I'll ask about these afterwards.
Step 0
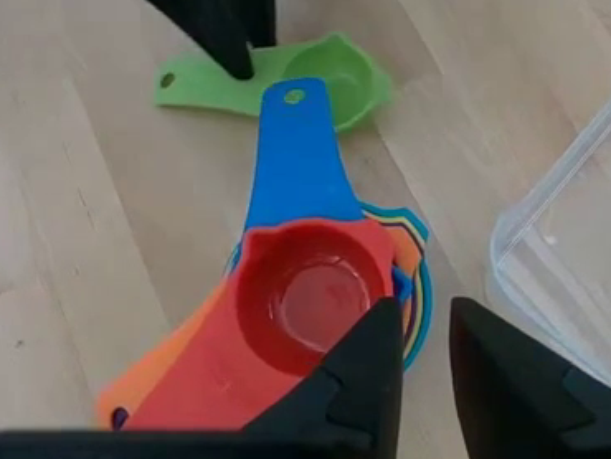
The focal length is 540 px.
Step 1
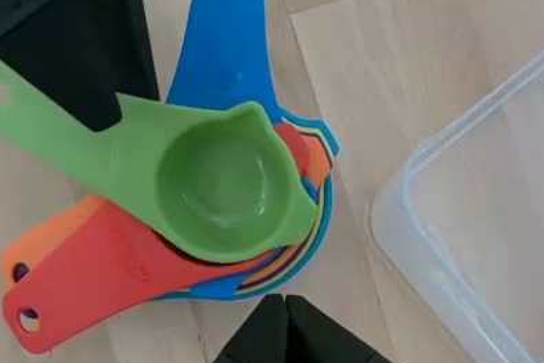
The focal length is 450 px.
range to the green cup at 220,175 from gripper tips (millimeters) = 56
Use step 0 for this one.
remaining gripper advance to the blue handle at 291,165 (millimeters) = 115
